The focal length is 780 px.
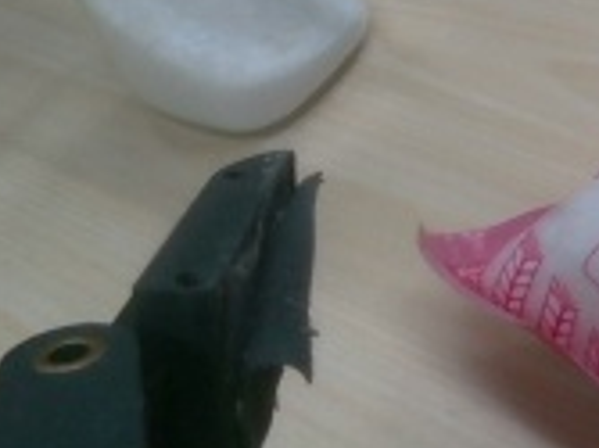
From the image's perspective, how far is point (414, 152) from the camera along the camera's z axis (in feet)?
0.742

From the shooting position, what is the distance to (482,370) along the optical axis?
177 millimetres

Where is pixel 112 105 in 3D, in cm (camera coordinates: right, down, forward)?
(-6.4, -4.2, 28.4)

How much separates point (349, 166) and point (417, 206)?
1.09 inches

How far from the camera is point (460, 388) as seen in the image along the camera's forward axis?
17.6 centimetres

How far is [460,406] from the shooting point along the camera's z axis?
174mm

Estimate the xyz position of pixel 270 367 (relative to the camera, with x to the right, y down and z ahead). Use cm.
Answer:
(-0.3, 1.4, 8.2)

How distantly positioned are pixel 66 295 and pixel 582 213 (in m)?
0.147

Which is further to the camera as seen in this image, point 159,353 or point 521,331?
point 521,331

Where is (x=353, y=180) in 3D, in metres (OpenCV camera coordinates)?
(0.016, -0.013, 0.227)

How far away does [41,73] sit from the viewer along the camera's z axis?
31.1cm

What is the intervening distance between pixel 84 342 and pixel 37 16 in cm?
30.0

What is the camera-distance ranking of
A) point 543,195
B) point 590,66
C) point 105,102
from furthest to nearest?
point 105,102 > point 590,66 > point 543,195

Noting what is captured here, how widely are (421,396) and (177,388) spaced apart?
0.115m

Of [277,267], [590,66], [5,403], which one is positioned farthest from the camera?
[590,66]

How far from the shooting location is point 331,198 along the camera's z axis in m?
0.225

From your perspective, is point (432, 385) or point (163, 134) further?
point (163, 134)

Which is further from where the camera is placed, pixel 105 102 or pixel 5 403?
pixel 105 102

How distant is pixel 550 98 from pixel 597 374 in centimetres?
10.1

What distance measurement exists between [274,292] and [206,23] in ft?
0.507

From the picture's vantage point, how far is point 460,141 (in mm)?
223

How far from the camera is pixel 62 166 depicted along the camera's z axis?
10.66 inches

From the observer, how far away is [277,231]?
0.092 metres
